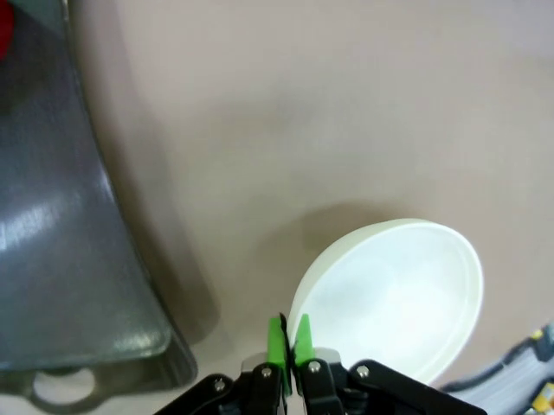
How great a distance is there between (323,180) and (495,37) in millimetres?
165

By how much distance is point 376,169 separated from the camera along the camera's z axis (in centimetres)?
16.8

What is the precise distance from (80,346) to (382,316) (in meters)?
0.19

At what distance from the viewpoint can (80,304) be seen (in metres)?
0.16

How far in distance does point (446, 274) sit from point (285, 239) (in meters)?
0.09

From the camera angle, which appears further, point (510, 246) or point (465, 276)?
point (510, 246)

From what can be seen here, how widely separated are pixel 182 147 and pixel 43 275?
117 mm

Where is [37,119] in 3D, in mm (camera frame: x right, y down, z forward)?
(-124, -50, 129)

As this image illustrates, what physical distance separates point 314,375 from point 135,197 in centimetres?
12.2

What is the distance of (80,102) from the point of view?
0.13m

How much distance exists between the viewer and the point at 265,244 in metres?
0.17

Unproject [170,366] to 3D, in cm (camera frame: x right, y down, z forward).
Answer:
(-6.4, 9.8, 18.0)

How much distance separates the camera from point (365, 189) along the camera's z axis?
0.560 ft

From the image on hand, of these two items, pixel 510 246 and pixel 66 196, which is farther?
pixel 510 246

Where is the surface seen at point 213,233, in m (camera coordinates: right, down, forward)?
(-0.031, 0.010, 0.166)

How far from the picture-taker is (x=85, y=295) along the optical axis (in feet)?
0.53

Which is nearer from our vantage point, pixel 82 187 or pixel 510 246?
pixel 82 187

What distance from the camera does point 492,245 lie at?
0.20 metres

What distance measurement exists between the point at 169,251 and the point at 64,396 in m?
0.17

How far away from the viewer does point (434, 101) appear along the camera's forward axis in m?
0.16

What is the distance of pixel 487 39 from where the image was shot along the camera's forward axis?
15.1cm
